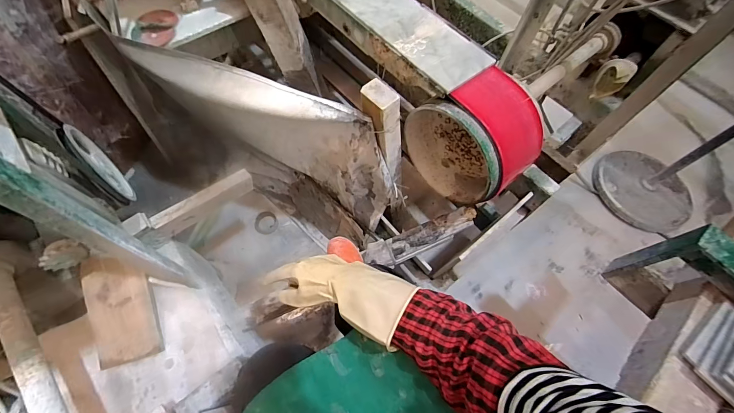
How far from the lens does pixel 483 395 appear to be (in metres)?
0.307

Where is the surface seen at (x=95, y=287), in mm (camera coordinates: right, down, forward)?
(-601, 179, 717)

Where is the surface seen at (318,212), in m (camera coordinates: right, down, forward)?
(-0.186, 0.024, 1.253)

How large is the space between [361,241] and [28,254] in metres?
0.832

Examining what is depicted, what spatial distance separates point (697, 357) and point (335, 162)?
0.845 metres

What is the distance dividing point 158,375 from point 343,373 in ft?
1.682

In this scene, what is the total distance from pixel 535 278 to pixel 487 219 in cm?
33.1

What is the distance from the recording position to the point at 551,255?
1.336 metres

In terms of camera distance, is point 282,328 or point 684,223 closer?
point 282,328

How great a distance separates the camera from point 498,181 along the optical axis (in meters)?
0.694

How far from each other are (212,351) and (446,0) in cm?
143.4

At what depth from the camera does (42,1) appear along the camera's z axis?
88.2cm

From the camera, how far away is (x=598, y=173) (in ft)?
4.861

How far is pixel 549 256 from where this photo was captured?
1.334m

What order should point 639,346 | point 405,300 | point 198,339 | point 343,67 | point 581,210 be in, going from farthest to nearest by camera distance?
point 581,210 → point 343,67 → point 198,339 → point 639,346 → point 405,300

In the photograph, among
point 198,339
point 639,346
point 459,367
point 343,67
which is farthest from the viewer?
point 343,67

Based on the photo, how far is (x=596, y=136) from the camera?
3.314 ft

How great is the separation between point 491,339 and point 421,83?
52.2 cm

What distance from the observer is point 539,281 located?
50.73 inches

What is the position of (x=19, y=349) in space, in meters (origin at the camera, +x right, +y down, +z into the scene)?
(-0.568, 0.233, 0.530)

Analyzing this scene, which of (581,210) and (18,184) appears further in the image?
(581,210)

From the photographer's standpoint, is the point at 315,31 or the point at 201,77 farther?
the point at 315,31

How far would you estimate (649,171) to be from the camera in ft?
4.856
